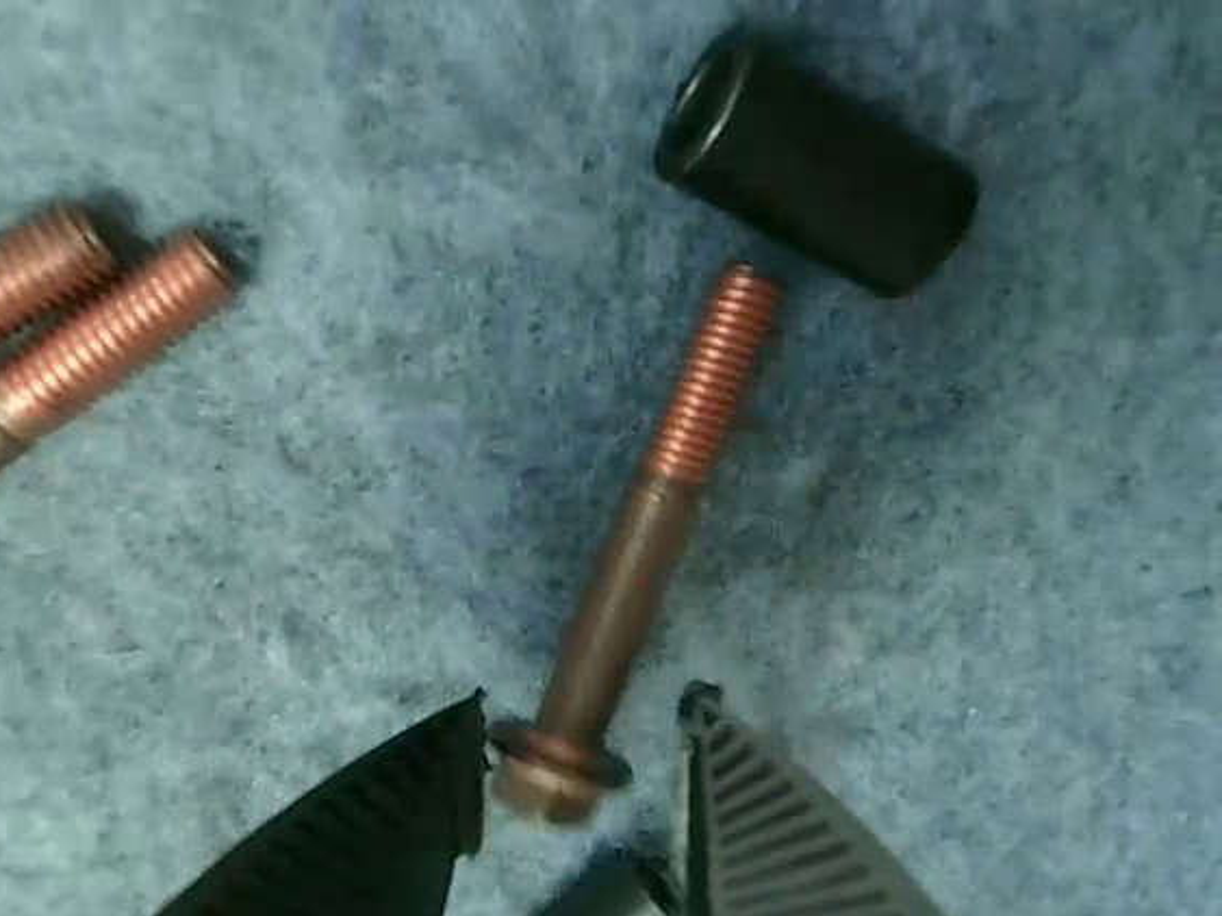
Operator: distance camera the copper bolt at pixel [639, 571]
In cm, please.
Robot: about 12.5 cm
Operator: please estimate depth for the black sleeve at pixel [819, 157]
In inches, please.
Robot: about 4.1 in
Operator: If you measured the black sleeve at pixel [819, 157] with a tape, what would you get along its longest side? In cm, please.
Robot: about 3.5 cm
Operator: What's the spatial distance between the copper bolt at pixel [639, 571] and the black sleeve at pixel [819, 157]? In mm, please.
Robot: about 52 mm
